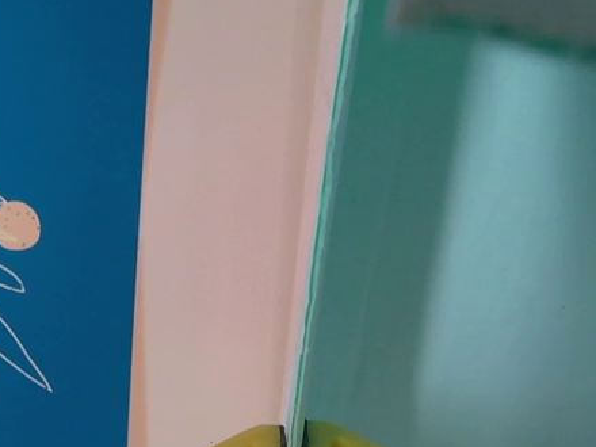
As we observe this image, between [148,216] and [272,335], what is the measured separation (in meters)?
0.14

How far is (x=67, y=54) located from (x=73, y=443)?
300 millimetres

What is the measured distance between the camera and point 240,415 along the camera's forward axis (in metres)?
0.45

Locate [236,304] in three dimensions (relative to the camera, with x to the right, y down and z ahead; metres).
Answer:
(-0.051, 0.067, 0.440)

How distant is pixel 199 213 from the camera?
423 millimetres

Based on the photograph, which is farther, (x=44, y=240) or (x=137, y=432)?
(x=137, y=432)

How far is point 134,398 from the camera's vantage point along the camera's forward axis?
42.4 cm

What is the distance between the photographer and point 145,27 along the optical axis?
39.8 cm

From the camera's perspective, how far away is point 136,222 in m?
0.41

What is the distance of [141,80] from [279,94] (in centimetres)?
10.7

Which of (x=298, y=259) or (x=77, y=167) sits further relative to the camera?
(x=298, y=259)

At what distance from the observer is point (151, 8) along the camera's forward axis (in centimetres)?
39.8

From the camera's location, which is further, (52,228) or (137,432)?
(137,432)

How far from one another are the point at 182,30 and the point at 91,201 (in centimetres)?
14.5

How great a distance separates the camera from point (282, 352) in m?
0.45

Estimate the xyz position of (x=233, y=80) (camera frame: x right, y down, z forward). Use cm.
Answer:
(-5.0, -11.1, 42.0)

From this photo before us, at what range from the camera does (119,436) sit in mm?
423

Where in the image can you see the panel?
(527, 285)
